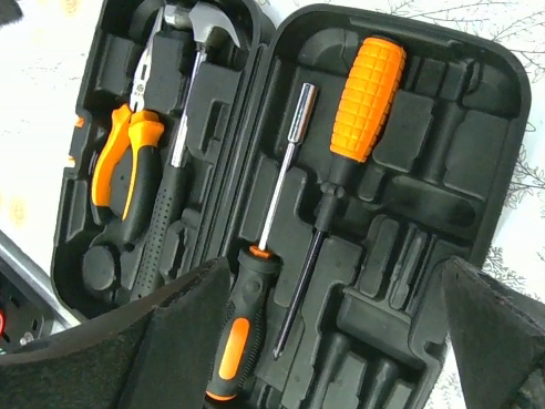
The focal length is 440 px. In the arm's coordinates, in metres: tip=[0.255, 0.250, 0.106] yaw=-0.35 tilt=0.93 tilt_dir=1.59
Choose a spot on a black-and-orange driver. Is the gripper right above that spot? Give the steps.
Black-and-orange driver: at (235, 324)
Spot straight below the gripper: (405, 244)
Gap right in the picture ≈ -0.102 m
Gap up in the picture ≈ -0.051 m
Picture right, in the arm's axes = (cos(yaw), sin(yaw)) = (cos(-0.35), sin(-0.35)) = (0.939, -0.343)
Picture up, in the arm's axes = (-sin(yaw), cos(yaw)) = (0.343, 0.939)
Move = gap right * picture right + gap up * picture up = -0.102 * (0.939, -0.343) + (-0.051) * (0.343, 0.939) = (-0.113, -0.013) m
New position = tip + move = (0.255, 0.250) + (-0.113, -0.013) = (0.142, 0.237) m
Length of the move = sqrt((-0.113)^2 + (-0.013)^2) = 0.114 m
Lined up (within 0.02 m)? 0.114 >= 0.02, so no
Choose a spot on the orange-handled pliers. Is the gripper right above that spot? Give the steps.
Orange-handled pliers: at (144, 133)
Spot straight below the gripper: (405, 244)
Gap right in the picture ≈ -0.187 m
Gap up in the picture ≈ 0.070 m
Picture right, in the arm's axes = (cos(yaw), sin(yaw)) = (cos(-0.35), sin(-0.35)) = (0.939, -0.343)
Picture up, in the arm's axes = (-sin(yaw), cos(yaw)) = (0.343, 0.939)
Move = gap right * picture right + gap up * picture up = -0.187 * (0.939, -0.343) + 0.070 * (0.343, 0.939) = (-0.152, 0.130) m
New position = tip + move = (0.255, 0.250) + (-0.152, 0.130) = (0.103, 0.380) m
Length of the move = sqrt((-0.152)^2 + 0.130^2) = 0.200 m
Lined up (within 0.02 m)? 0.200 >= 0.02, so no
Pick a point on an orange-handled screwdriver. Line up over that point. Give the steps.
Orange-handled screwdriver: at (366, 96)
Spot straight below the gripper: (405, 244)
Gap right in the picture ≈ -0.020 m
Gap up in the picture ≈ 0.076 m
Picture right, in the arm's axes = (cos(yaw), sin(yaw)) = (cos(-0.35), sin(-0.35)) = (0.939, -0.343)
Picture up, in the arm's axes = (-sin(yaw), cos(yaw)) = (0.343, 0.939)
Move = gap right * picture right + gap up * picture up = -0.020 * (0.939, -0.343) + 0.076 * (0.343, 0.939) = (0.007, 0.078) m
New position = tip + move = (0.255, 0.250) + (0.007, 0.078) = (0.262, 0.328) m
Length of the move = sqrt(0.007^2 + 0.078^2) = 0.078 m
Lined up to begin with (within 0.02 m)? 0.078 >= 0.02, so no
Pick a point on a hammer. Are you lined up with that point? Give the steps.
Hammer: at (205, 24)
Spot straight below the gripper: (405, 244)
Gap right in the picture ≈ -0.131 m
Gap up in the picture ≈ 0.135 m
Picture right, in the arm's axes = (cos(yaw), sin(yaw)) = (cos(-0.35), sin(-0.35)) = (0.939, -0.343)
Picture up, in the arm's axes = (-sin(yaw), cos(yaw)) = (0.343, 0.939)
Move = gap right * picture right + gap up * picture up = -0.131 * (0.939, -0.343) + 0.135 * (0.343, 0.939) = (-0.077, 0.172) m
New position = tip + move = (0.255, 0.250) + (-0.077, 0.172) = (0.178, 0.422) m
Length of the move = sqrt((-0.077)^2 + 0.172^2) = 0.188 m
Lined up (within 0.02 m)? 0.188 >= 0.02, so no
